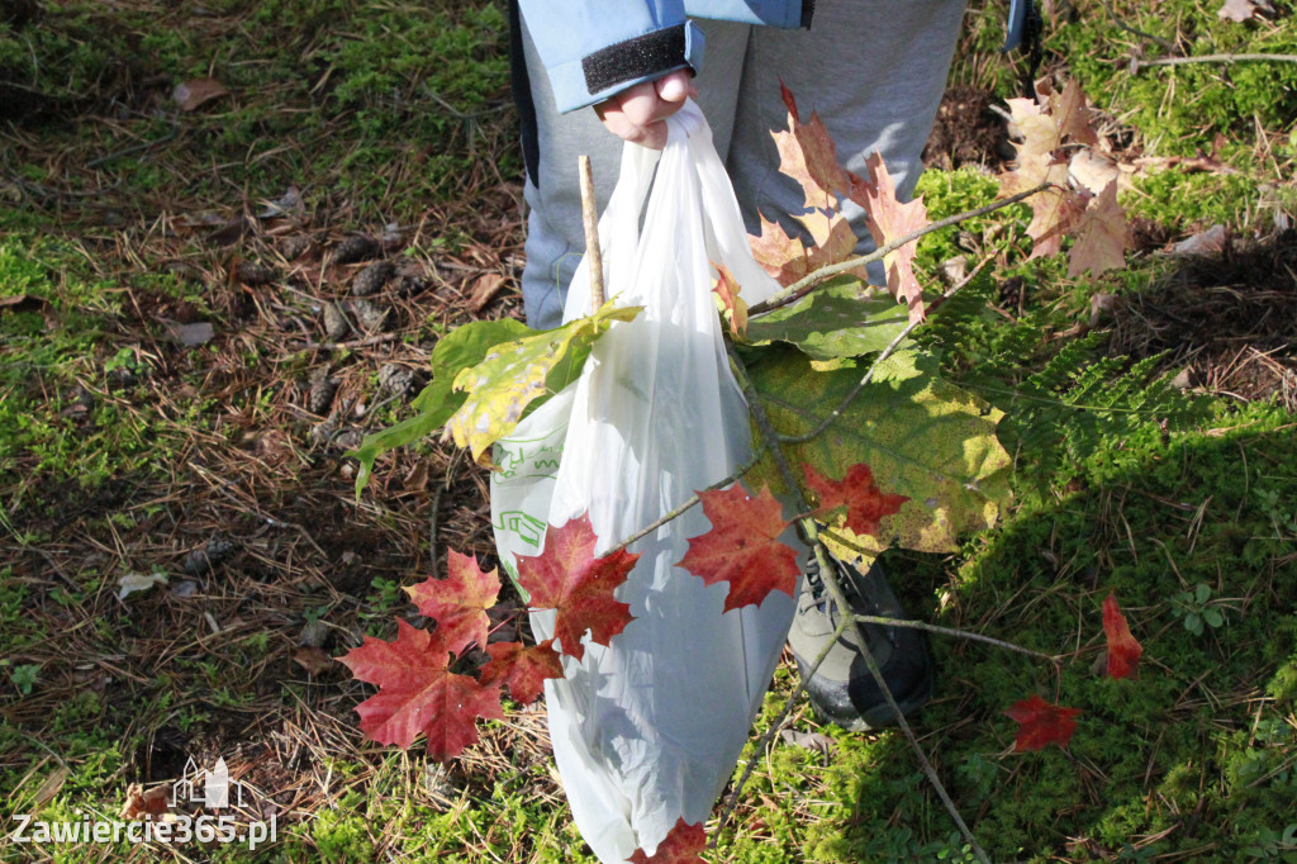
<question>21 cm of clearance, enough for the hiking boot seen at x=846, y=658? Reply YES or NO.</question>
<answer>YES</answer>
<question>Let me know whether the green oak leaf seen at x=893, y=442 exceeds 6.6 cm in width. Reply YES or NO.</question>
<answer>YES</answer>
<question>how long is the orange oak leaf seen at x=893, y=229 actually, not in the image
Answer in centimeters.</question>
<answer>10 cm</answer>
